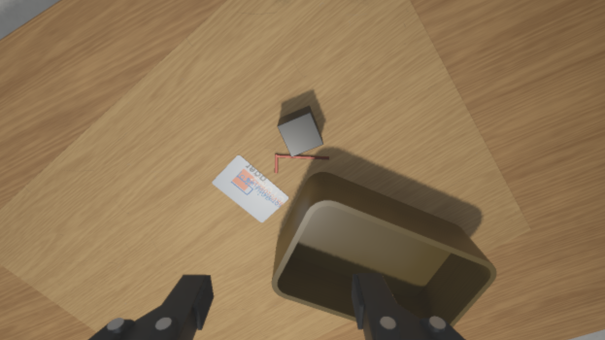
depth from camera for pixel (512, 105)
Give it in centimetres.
It's roughly 34.2 cm from the lens.
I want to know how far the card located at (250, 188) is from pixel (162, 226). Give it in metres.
Roughly 0.136 m.
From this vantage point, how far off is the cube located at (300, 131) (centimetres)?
Around 31.3 cm.
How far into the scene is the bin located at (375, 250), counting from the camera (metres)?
The bin located at (375, 250) sits about 0.416 m away.
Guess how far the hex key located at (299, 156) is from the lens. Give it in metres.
0.361 m.
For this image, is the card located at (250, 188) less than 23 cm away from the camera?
No.
